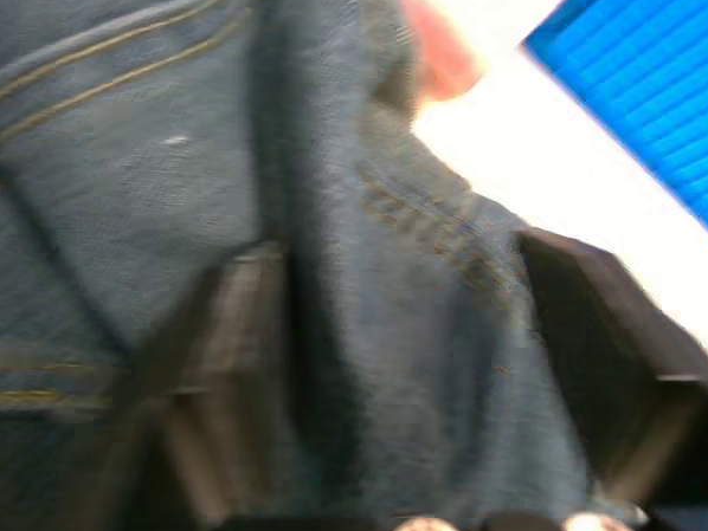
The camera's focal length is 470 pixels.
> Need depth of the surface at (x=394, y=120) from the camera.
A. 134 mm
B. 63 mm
A
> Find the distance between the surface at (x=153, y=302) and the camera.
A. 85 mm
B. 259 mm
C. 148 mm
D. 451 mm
A
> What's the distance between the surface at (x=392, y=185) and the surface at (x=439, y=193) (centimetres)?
1.9 cm.
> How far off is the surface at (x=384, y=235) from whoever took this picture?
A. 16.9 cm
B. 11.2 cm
B
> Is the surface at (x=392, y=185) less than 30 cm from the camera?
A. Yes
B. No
A
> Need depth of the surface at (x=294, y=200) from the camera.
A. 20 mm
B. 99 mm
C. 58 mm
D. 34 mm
B
